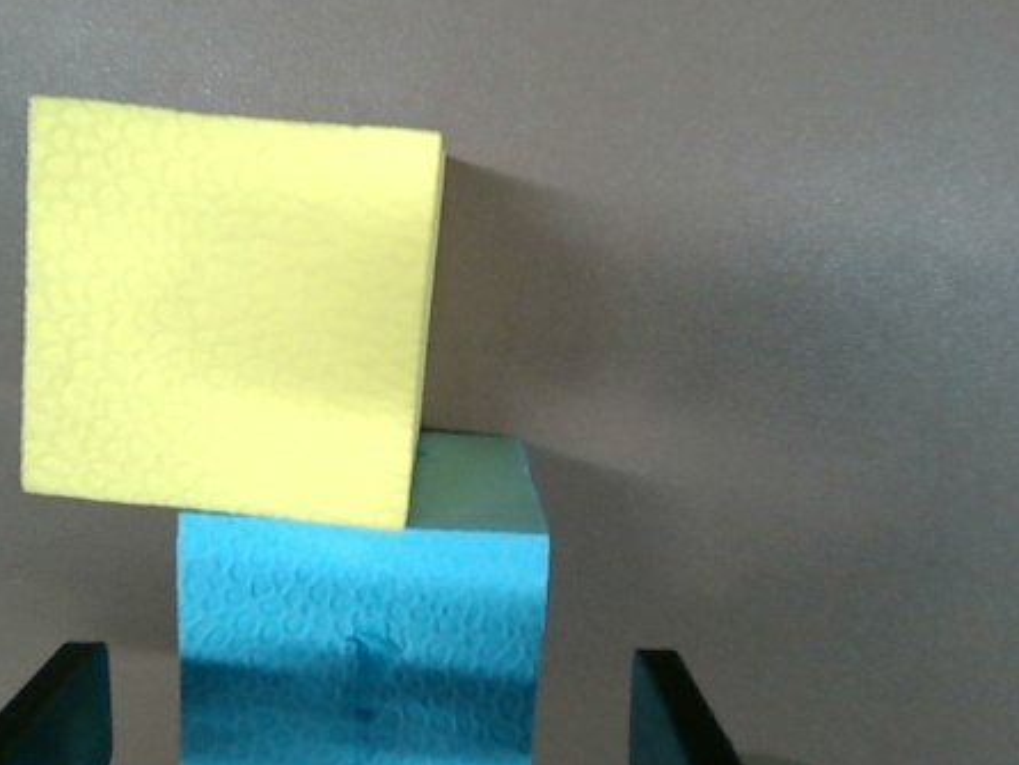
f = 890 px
Using the usual image convention with the origin at the top-left corner, which has a greater row index: the light blue block @ x=358, y=663 or the yellow block @ x=230, y=280?
=> The light blue block.
Suppose the image is rotated 180 degrees. Which of the yellow block @ x=230, y=280 or the light blue block @ x=358, y=663 would end up nearer the top edge?
=> The light blue block.
